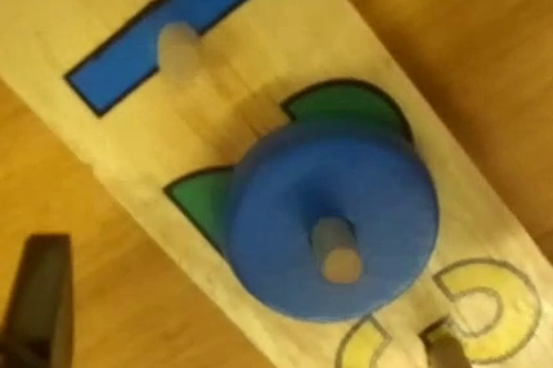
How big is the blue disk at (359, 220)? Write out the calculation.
True size ≈ 3.7 cm
Endpoints: (225, 220), (437, 220)
Size in the image = 437 - 225 = 212 px
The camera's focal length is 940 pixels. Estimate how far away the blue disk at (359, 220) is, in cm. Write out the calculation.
Distance = focal length · true size / size in the image = 940 · 3.7 / 212 = 16.4 cm
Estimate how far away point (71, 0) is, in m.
0.160
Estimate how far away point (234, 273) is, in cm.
17.0
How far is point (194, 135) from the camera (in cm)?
17.0
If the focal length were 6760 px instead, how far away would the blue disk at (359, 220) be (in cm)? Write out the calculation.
Distance = focal length · true size / size in the image = 6760 · 3.7 / 212 = 118.0 cm
